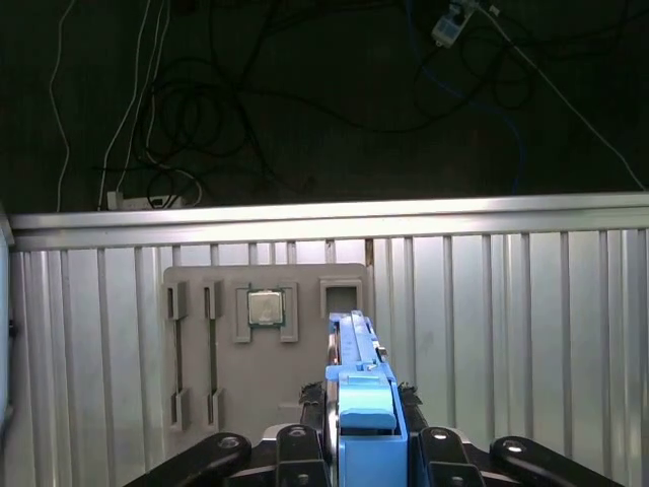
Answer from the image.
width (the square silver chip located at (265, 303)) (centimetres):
3.4
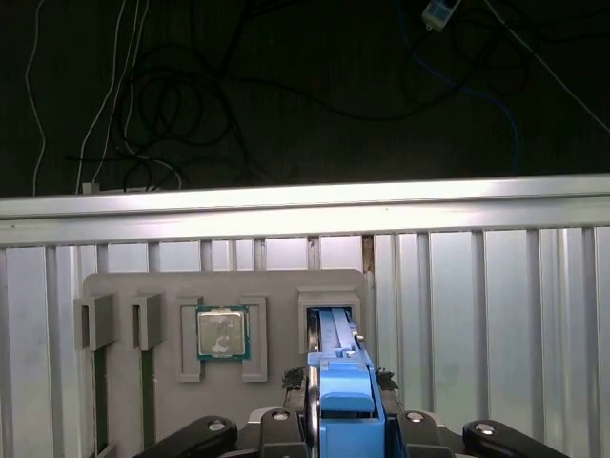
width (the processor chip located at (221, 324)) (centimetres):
3.5
